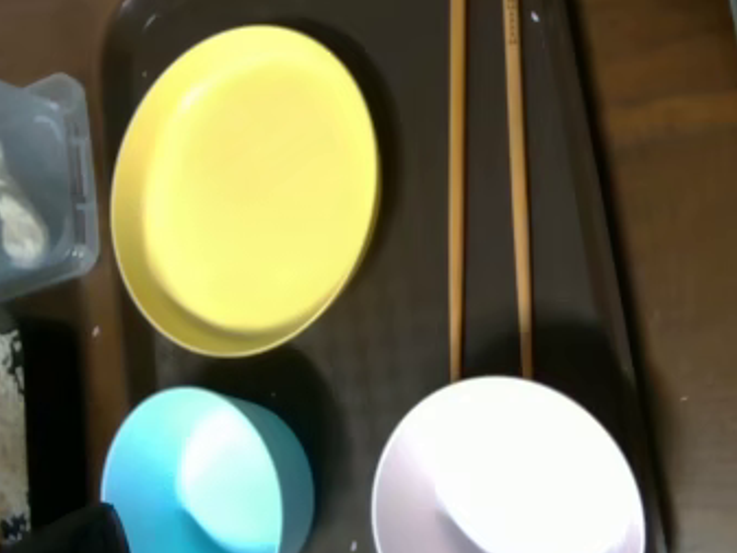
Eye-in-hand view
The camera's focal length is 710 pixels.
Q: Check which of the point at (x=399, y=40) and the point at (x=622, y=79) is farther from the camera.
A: the point at (x=399, y=40)
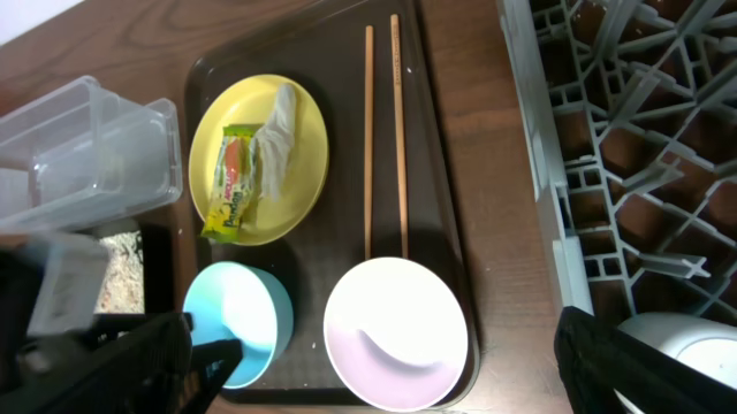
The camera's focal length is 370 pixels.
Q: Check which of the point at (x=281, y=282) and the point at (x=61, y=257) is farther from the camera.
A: the point at (x=281, y=282)
